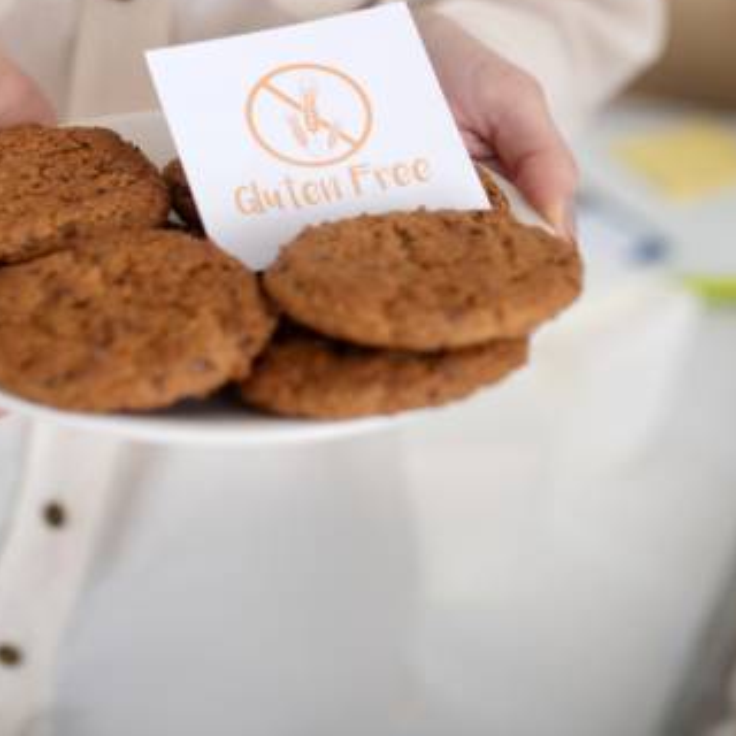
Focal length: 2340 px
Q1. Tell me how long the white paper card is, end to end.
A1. Roughly 8.4 cm at its longest.

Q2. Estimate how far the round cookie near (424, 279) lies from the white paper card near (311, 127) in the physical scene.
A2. Roughly 6.4 cm.

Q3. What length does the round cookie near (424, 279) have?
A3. Around 8.8 cm, longest side.

